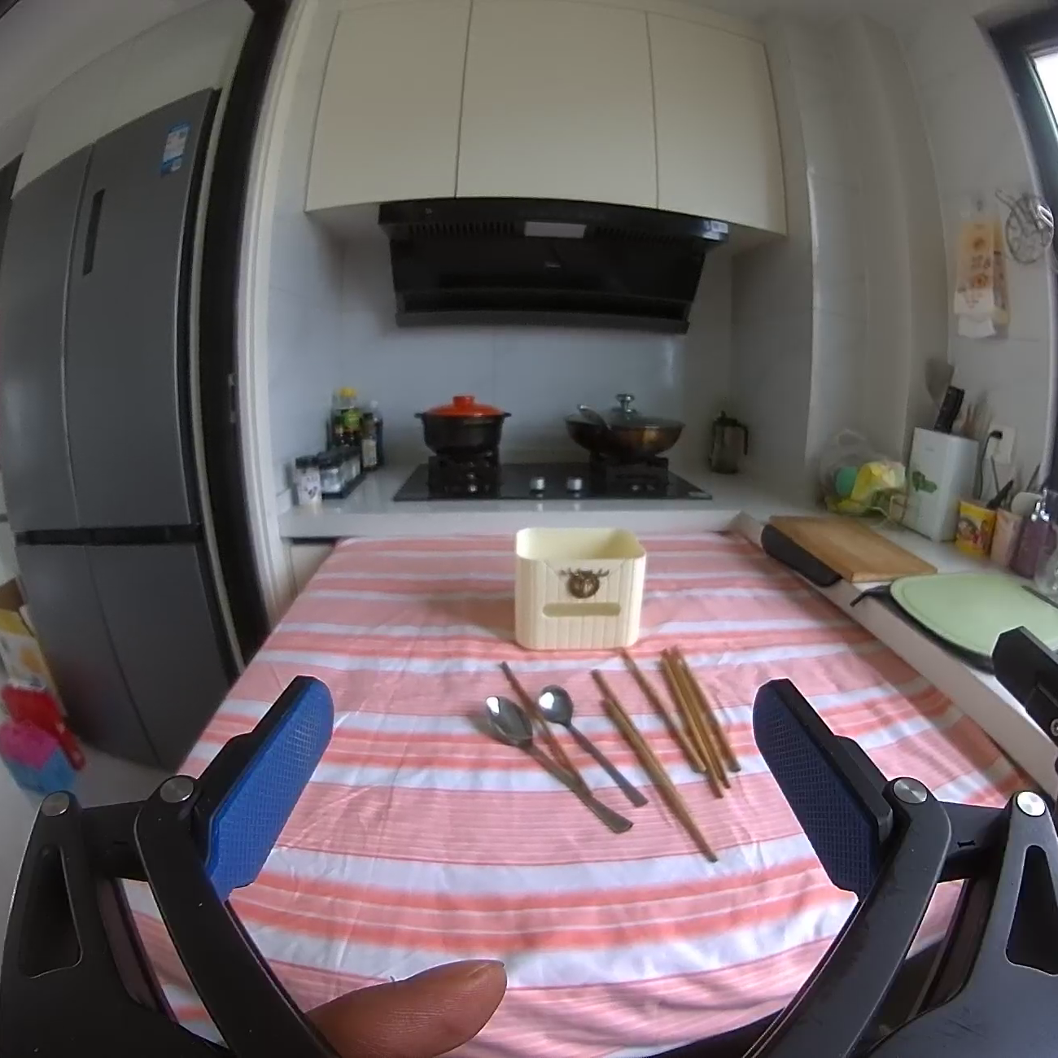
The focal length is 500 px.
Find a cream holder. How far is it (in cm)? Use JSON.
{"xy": [579, 599], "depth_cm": 61.4}
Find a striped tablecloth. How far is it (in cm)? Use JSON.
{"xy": [463, 896], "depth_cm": 29.2}
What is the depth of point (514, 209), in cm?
102.4
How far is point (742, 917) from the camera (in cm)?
26.1
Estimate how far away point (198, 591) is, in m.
0.962
